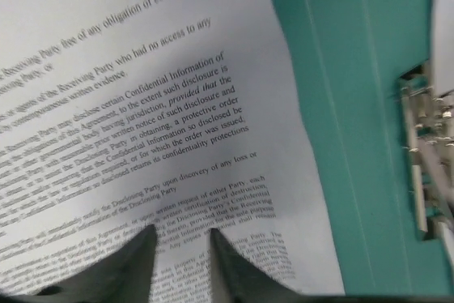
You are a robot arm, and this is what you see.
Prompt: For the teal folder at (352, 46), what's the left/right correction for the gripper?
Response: right 6.9 cm

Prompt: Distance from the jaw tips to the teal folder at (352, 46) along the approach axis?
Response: 4.7 cm

